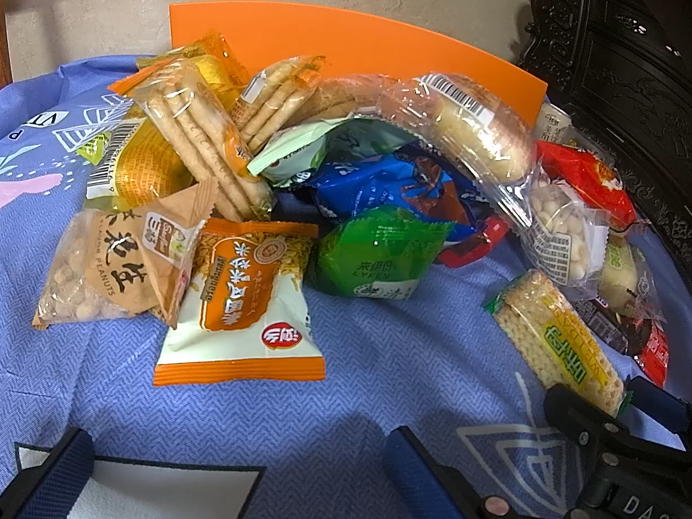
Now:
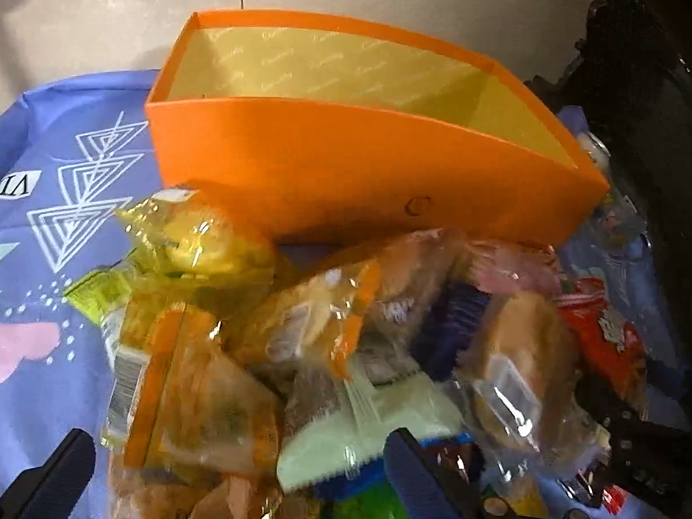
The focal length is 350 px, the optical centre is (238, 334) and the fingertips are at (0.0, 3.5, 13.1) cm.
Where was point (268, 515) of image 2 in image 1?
[240, 258]
